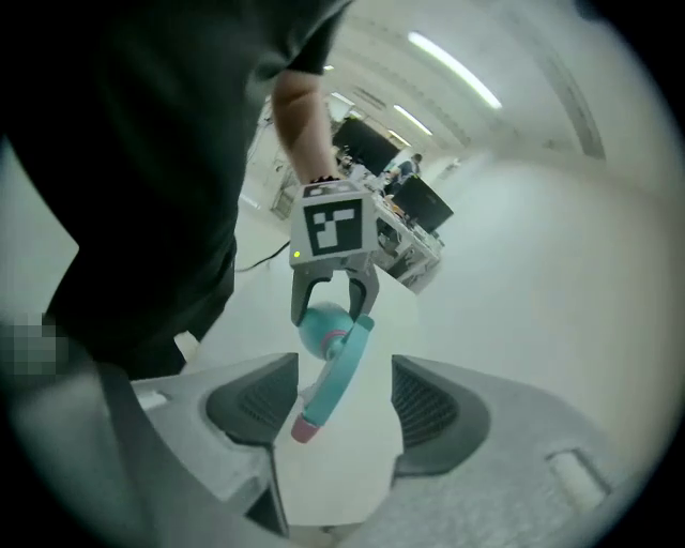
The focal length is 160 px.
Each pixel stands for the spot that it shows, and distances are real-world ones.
1. I'd like to know the distance between the point at <435, 250> and the point at <380, 210>.
0.74 m
2. Is the point at <380, 210> nearer to the camera than the point at <390, 271>, or the other way round?
The point at <380, 210>
3. What's the depth of the point at <435, 250> in this frame?
1.58 m
4. How far away from the viewer does the point at <453, 267> sit?
1.48 m
